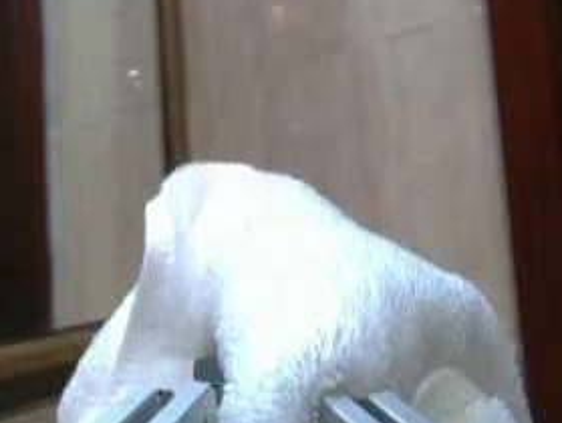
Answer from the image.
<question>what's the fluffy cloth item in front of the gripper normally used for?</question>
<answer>drying or wiping things</answer>
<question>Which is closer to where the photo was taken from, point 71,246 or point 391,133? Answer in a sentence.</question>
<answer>Measured from the camera, the closer of point 71,246 and point 391,133 is point 391,133.</answer>
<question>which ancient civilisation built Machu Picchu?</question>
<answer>The Inca built Machu Picchu in the 15th century.</answer>
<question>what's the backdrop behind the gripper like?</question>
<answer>pale, glossy panels with dark reddish-brown edges</answer>
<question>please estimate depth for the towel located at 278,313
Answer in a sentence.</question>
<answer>The distance between the camera and the towel located at 278,313 comes out to 201 millimetres.</answer>
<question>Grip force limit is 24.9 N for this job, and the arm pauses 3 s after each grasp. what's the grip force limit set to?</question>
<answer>24.9 N</answer>
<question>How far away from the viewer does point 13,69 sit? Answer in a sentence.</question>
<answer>Relative to the camera, point 13,69 sits at a depth of 1302 millimetres.</answer>
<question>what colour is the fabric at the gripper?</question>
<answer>white</answer>
